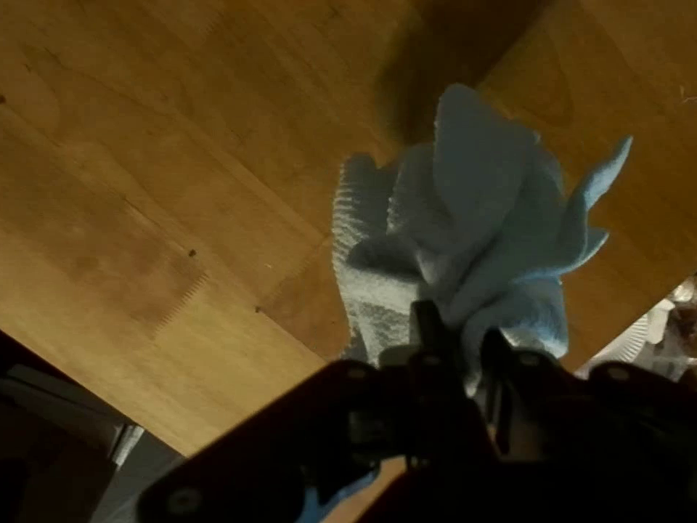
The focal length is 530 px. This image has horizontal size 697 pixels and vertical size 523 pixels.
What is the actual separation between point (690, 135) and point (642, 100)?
4.5cm

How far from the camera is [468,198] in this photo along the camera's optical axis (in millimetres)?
173

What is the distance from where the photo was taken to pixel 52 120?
366 millimetres

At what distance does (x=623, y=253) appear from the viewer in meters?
0.41

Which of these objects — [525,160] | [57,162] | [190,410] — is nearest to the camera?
[525,160]

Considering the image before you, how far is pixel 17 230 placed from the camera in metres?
0.39

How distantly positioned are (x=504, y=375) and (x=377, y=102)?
0.908ft

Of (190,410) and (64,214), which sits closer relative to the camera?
(64,214)

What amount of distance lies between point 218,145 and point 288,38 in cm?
8.6

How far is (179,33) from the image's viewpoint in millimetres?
349

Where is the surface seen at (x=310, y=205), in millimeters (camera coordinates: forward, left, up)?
(388, 28, 40)

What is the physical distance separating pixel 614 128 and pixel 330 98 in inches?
7.88

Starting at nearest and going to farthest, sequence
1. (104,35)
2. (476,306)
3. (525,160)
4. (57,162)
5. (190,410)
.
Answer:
(476,306) < (525,160) < (104,35) < (57,162) < (190,410)

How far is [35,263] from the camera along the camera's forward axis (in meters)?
0.40

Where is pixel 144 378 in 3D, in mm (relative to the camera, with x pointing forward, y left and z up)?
(435, 166, -96)

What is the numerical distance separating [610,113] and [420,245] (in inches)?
10.79

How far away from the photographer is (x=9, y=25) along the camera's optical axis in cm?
34.6

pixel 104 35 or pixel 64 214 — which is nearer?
pixel 104 35

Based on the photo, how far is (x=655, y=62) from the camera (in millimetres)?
359

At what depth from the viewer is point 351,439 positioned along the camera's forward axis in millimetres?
120

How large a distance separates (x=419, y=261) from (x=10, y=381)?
2.782ft

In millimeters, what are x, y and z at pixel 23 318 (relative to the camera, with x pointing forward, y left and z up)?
(416, 252, -44)

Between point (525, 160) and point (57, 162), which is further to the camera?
point (57, 162)
